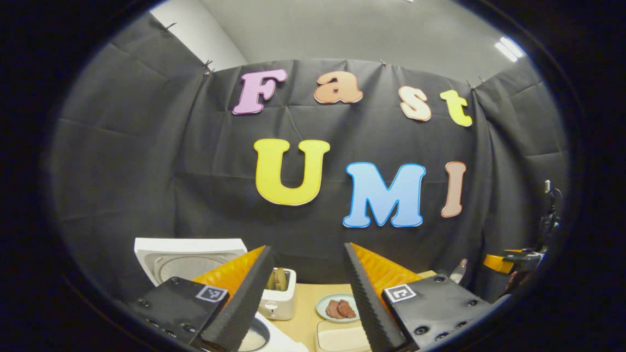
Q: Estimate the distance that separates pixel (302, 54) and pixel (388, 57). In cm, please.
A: 118.9
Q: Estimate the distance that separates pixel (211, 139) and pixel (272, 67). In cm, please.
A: 62.1
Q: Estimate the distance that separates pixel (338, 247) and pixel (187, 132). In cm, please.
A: 110.5
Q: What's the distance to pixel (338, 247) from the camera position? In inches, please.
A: 28.6
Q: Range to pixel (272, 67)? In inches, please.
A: 34.0
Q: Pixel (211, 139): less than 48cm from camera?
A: No
